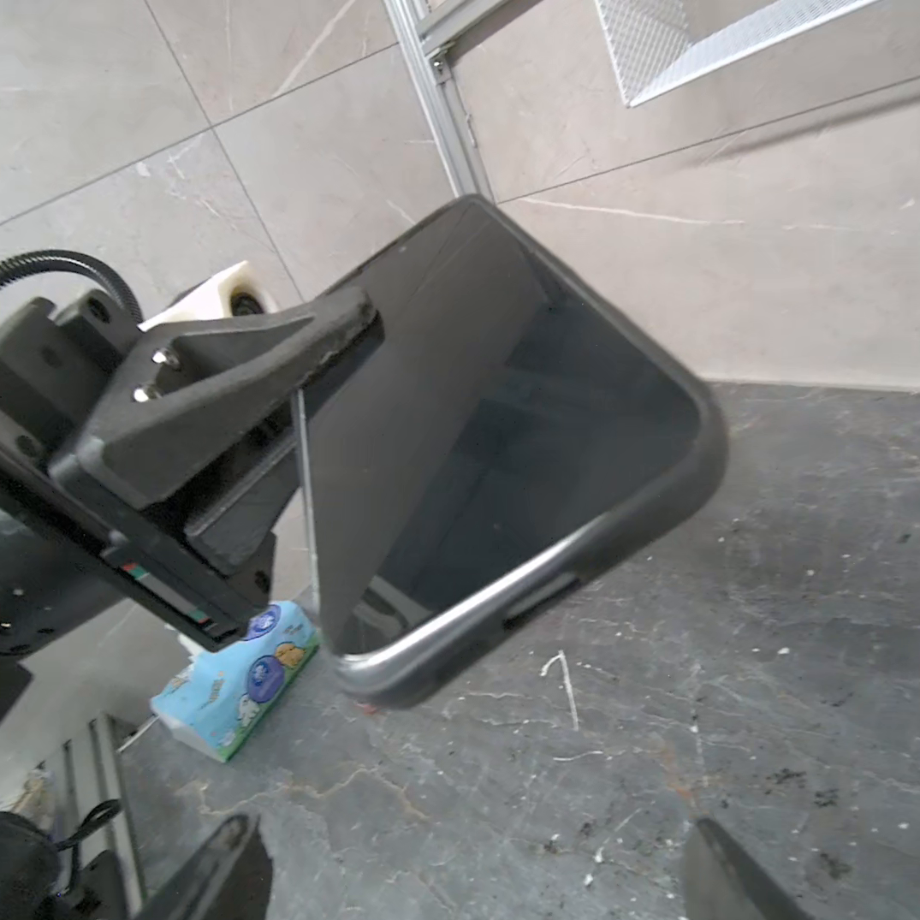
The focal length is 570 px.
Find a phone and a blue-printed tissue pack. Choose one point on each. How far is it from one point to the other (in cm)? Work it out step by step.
Phone: pixel (516, 483), depth ≈ 9.7 cm
Blue-printed tissue pack: pixel (219, 697), depth ≈ 49.6 cm
Offset across the image ≈ 27.4 cm
Depth offset = 49.6 − 9.7 = 39.9 cm
Straight-line distance = √(offset across the image² + depth offset²) = √(27.4² + 39.9²) = 48.4 cm
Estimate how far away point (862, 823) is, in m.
0.283
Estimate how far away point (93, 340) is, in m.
0.165
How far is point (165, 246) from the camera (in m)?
0.595
